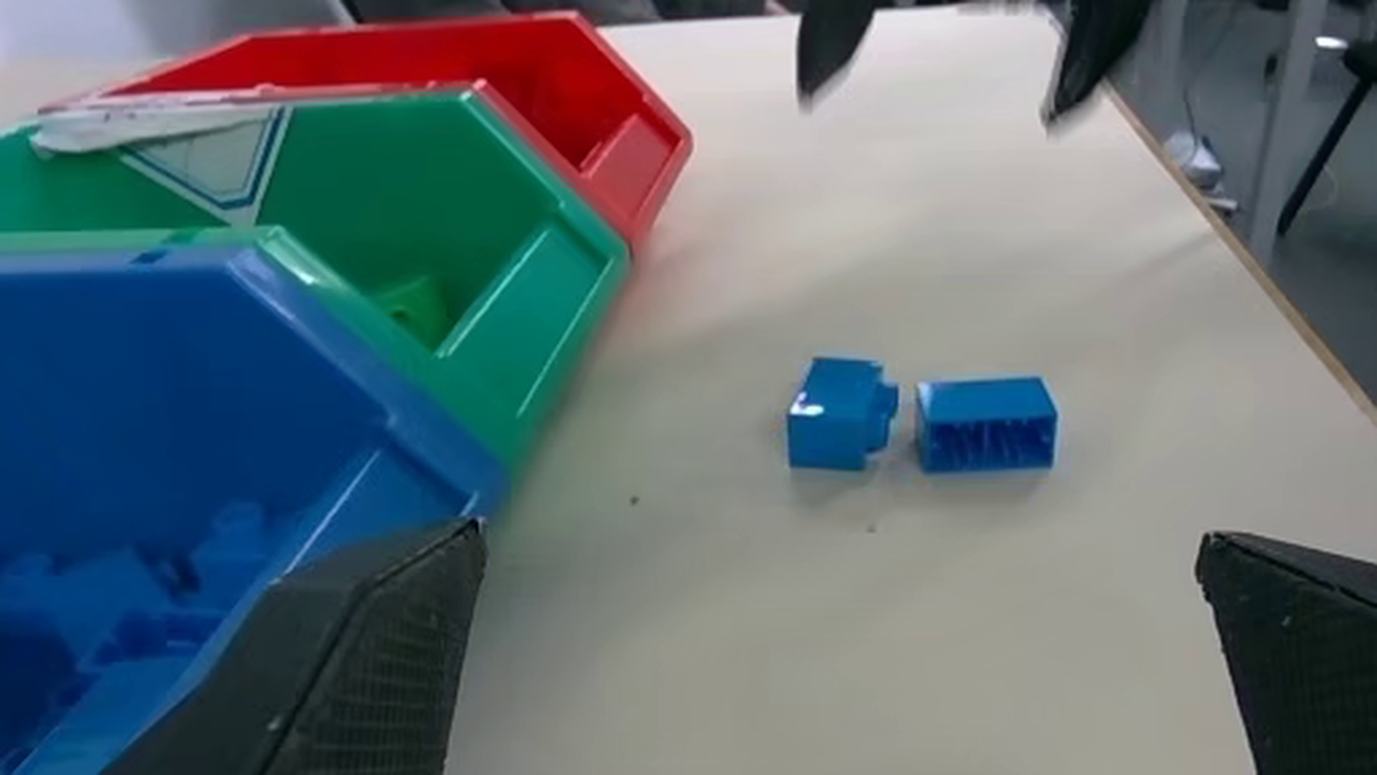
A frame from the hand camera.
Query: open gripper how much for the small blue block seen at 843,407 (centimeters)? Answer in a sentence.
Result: Width-wise, the small blue block seen at 843,407 comes in at 2.9 centimeters.
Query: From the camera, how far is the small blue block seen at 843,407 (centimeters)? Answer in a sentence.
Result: The picture puts the small blue block seen at 843,407 at a depth of 27.5 centimeters.
